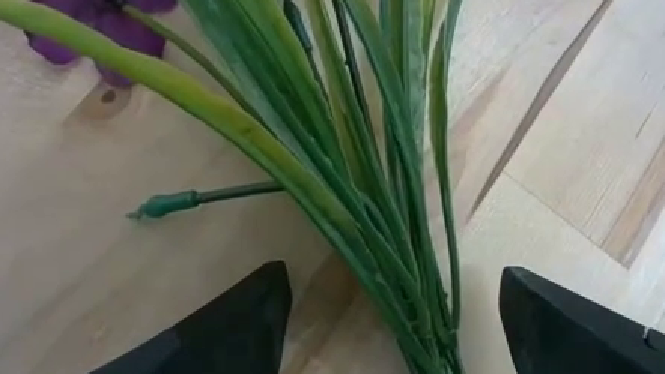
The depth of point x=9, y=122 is 12 cm.
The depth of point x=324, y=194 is 11 cm.
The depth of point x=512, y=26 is 14 cm.
